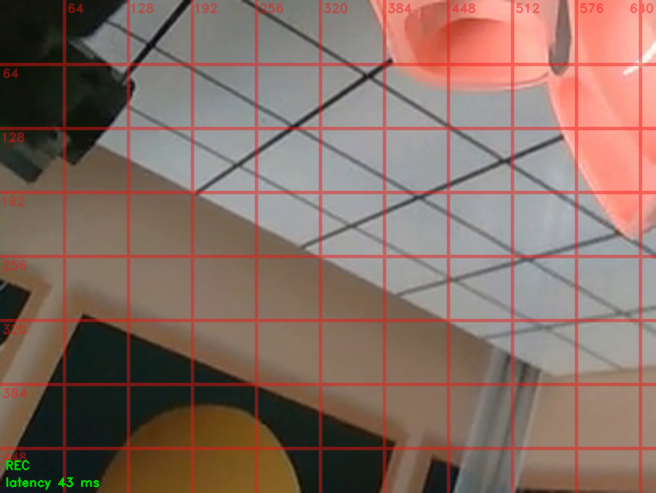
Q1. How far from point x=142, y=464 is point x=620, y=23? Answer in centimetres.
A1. Looks like 75.3 centimeters.

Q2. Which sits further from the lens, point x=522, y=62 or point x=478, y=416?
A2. That's point x=478, y=416.

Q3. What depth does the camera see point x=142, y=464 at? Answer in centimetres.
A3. Around 78.0 centimeters.

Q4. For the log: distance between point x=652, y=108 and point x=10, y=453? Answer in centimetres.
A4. Roughly 73.5 centimeters.

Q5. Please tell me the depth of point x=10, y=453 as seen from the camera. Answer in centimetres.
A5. Maybe 74.3 centimeters.

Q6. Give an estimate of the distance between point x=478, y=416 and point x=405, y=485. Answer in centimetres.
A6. 10.1 centimeters or so.

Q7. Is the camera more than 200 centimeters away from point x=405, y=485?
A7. Nope

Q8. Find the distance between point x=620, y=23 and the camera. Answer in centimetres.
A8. About 7.2 centimeters from the camera.

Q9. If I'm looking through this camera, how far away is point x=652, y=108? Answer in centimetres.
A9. Roughly 7.5 centimeters from the viewpoint.

